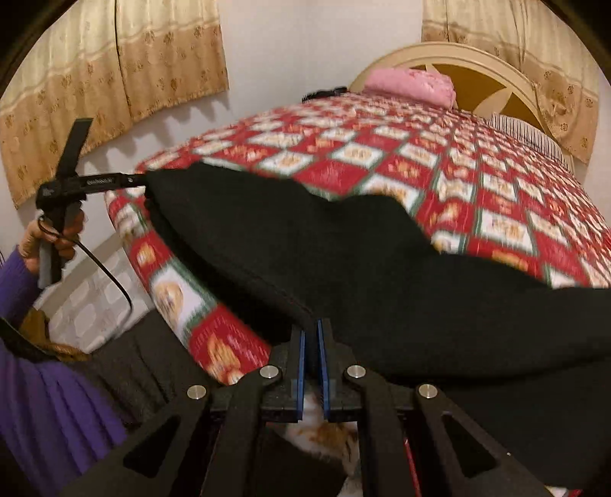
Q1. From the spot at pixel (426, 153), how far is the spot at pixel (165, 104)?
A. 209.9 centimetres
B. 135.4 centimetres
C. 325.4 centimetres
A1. B

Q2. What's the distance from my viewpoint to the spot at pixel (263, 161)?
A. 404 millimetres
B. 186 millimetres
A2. A

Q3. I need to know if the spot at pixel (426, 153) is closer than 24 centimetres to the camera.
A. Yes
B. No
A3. B

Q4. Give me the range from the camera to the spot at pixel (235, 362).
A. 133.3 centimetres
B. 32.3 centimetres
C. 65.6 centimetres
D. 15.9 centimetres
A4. D

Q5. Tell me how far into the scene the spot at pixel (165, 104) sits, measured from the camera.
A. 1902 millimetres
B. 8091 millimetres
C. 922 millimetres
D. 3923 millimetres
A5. C

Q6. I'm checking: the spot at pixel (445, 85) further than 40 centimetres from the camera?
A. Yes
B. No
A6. A

